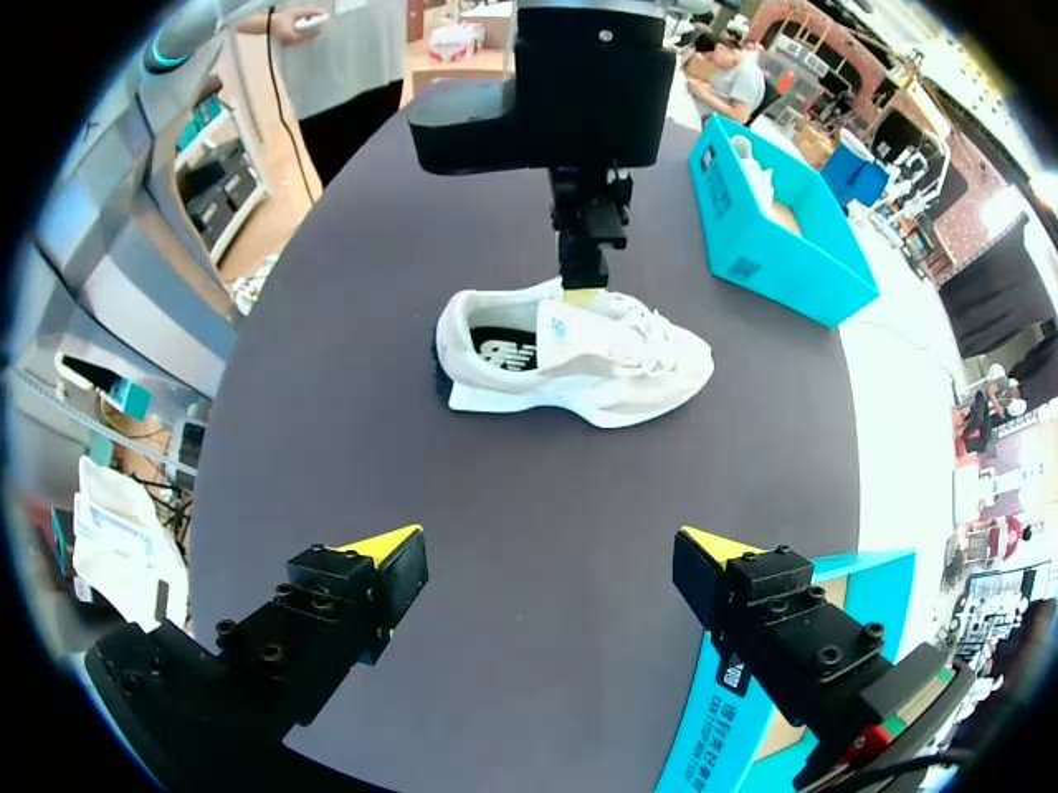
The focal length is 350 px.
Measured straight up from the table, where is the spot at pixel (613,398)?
approximately 5.1 centimetres
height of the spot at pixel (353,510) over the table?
approximately 0.0 centimetres
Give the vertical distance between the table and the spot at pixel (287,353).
approximately 0.0 centimetres
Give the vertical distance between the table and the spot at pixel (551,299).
approximately 8.7 centimetres
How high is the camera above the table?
approximately 34.1 centimetres
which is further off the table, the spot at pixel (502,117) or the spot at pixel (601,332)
the spot at pixel (502,117)
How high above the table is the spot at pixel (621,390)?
approximately 5.8 centimetres
